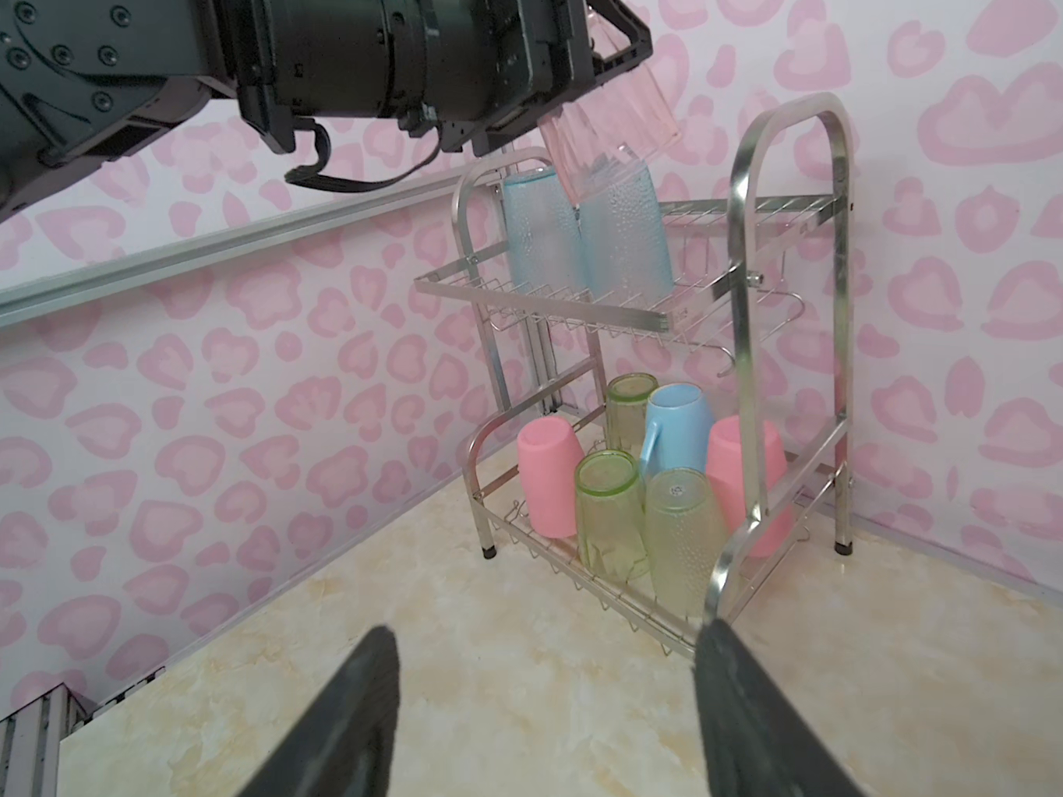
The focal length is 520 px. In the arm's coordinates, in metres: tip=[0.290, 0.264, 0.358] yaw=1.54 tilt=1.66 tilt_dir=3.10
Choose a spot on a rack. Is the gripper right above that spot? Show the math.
Rack: at (729, 285)
Going straight down, the gripper lands: below the image
Offset right in the image ≈ 0.116 m
Offset up in the image ≈ 0.248 m
Image right, in the arm's axes = (cos(yaw), sin(yaw)) = (cos(1.54), sin(1.54)) = (0.031, 1.000)
Image up, in the arm's axes = (-sin(yaw), cos(yaw)) = (-1.000, 0.031)
Move = offset right × image right + offset up × image up = 0.116 × (0.031, 1.000) + 0.248 × (-1.000, 0.031) = (-0.244, 0.124) m
Goal = tip + move = (0.290, 0.264) + (-0.244, 0.124) = (0.046, 0.388) m
Distance to move = √((-0.244)² + 0.124²) = 0.274 m
Lined up (within 0.02 m)? 0.274 ≥ 0.02, so no
